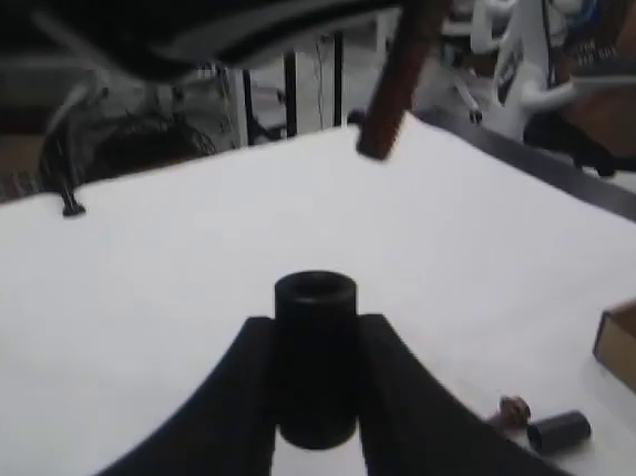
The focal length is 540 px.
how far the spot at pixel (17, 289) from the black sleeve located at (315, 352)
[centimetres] 43.0 centimetres
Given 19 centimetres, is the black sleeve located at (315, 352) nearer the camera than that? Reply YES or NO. YES
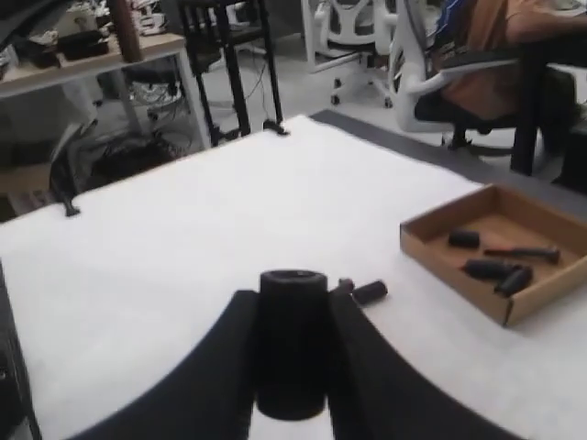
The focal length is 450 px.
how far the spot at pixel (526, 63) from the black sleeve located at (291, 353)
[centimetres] 147.8 centimetres
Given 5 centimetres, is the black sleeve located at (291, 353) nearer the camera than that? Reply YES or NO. NO
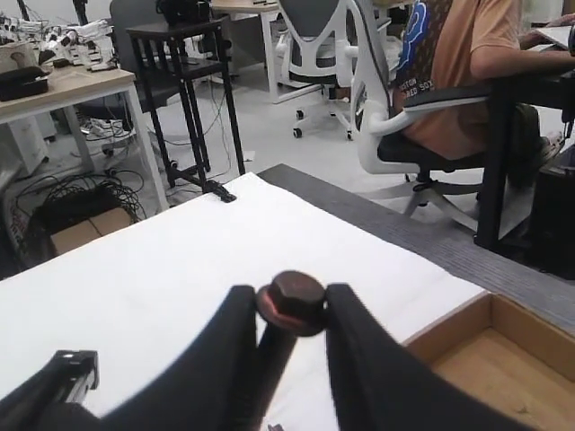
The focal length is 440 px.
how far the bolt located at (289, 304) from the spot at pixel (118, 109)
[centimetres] 249.0 centimetres
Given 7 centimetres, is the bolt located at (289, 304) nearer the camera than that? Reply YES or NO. NO
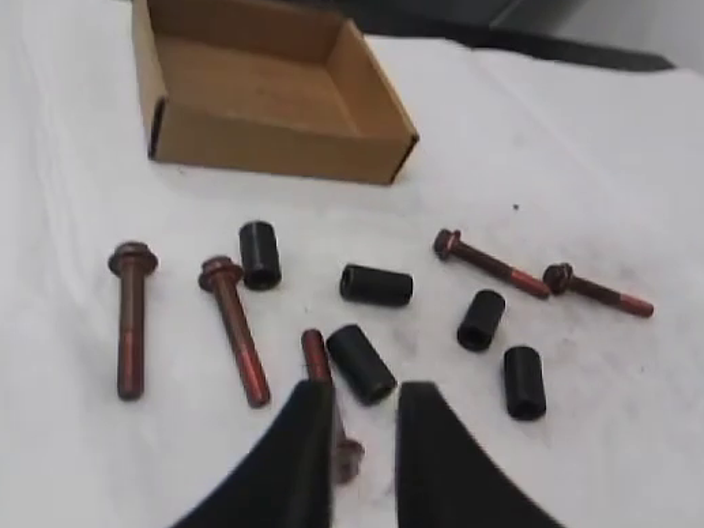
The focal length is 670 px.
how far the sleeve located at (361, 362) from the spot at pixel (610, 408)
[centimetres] 13.9 centimetres
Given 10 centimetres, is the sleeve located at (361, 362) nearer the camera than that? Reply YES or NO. NO
